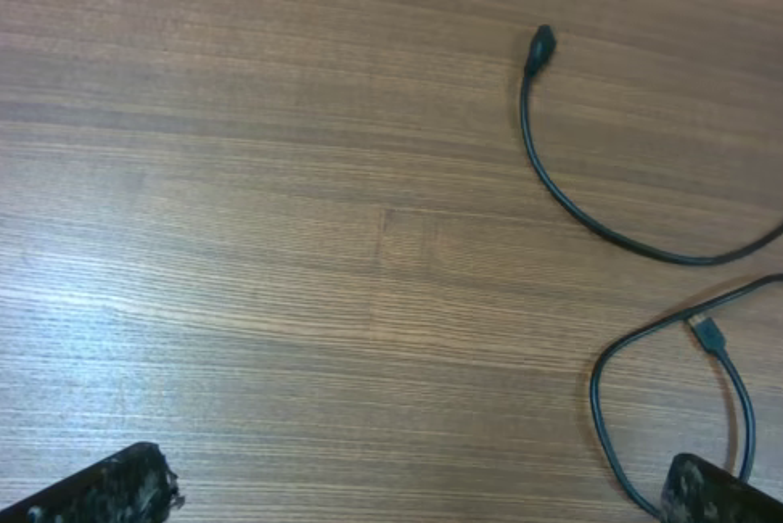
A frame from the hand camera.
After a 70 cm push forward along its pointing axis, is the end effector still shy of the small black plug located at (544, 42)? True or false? false
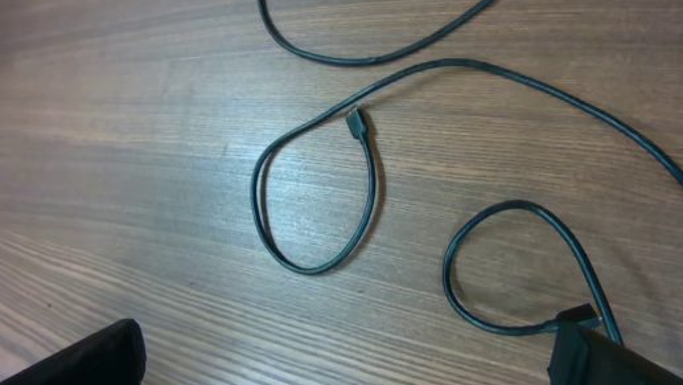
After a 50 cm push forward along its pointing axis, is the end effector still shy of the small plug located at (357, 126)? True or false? false
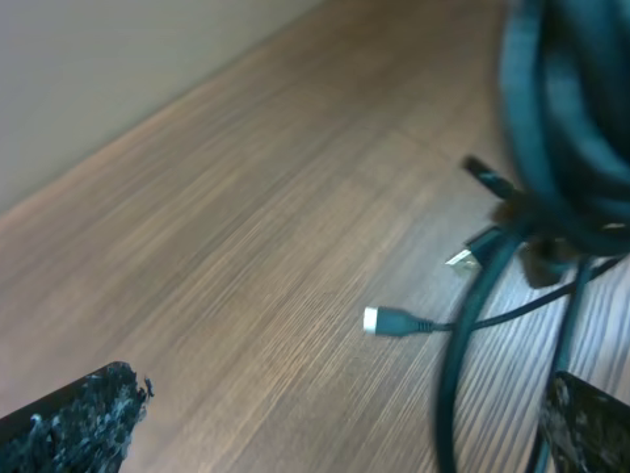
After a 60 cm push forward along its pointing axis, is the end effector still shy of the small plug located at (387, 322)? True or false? false
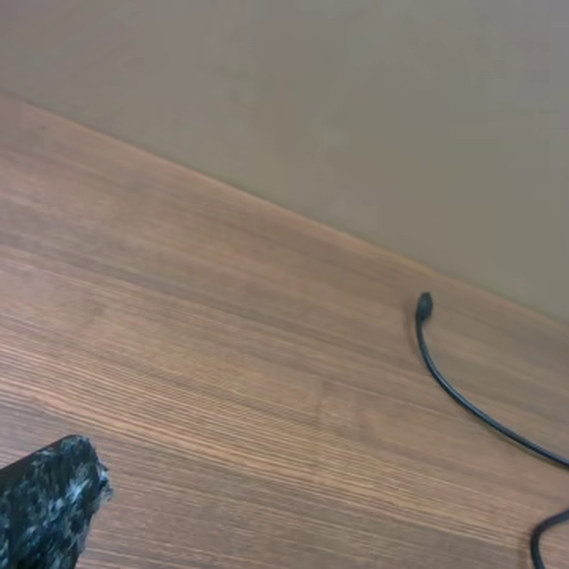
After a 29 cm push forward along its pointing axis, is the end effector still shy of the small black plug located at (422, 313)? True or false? true
